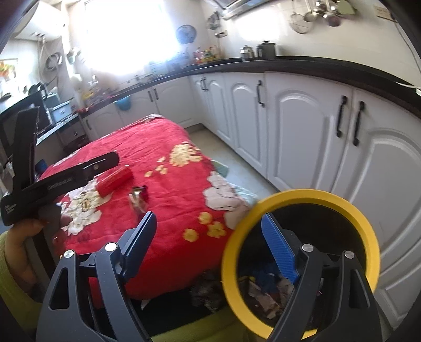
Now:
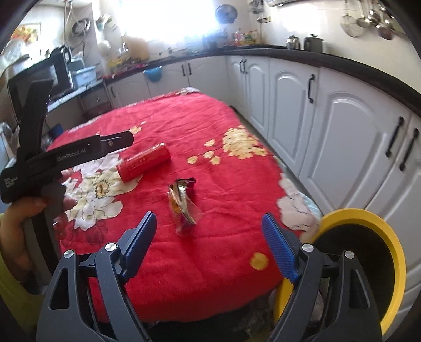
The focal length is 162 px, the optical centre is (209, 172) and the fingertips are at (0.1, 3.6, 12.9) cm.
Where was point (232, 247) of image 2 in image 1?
[170, 227]
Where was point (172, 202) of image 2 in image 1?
[131, 203]
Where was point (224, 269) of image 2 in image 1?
[165, 242]
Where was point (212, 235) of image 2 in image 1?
[158, 220]
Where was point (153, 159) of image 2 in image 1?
[120, 177]
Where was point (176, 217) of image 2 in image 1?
[134, 213]
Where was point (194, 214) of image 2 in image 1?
[145, 209]
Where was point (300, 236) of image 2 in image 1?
[224, 215]
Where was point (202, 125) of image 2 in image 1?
[157, 146]
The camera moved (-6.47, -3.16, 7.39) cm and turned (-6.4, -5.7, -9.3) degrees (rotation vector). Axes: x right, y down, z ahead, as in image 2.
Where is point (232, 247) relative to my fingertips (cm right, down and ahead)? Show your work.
In image 1: (170, 227)
Lens distortion: too large to triangulate
Estimated depth ≈ 14.7 cm
Right of the camera ≈ 2.3 cm
Down from the camera ≈ 7.5 cm
From the fingertips = (right, down, depth) - fingertips = (2.3, 7.5, 14.7) - (0.1, 3.6, 12.9) = (2.2, 3.9, 1.8) cm
Between the fingers? no
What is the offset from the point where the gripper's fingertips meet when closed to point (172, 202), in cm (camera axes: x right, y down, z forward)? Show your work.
In image 1: (131, 203)
Lens distortion: small
Corrected for the turn = (131, 203) rotated by (6.4, 5.7, 9.3) degrees = (148, 173)
Shift in y = 173 - 202 = -29 px
Pixels from centre = 173 - 172 = 1 px
Depth = (focal length × move down - pixels from centre × move ahead) / shift = (162 × (-3.16) - 1 × 7.39) / (-29) = (-511.92 - 7.39) / (-29) = -519.31 / (-29) = 17.9 cm
Right of the camera = (x - centre x) × depth / focal length = (172 - 209) × 17.9 / 162 = -4.1 cm
Down from the camera = (y - centre y) × depth / focal length = (202 - 172) × 17.9 / 162 = 3.3 cm
From the fingertips = (right, down, depth) - fingertips = (-4.1, 3.3, 17.9) - (0.1, 3.6, 12.9) = (-4.2, -0.3, 5.0) cm
Between the fingers? no
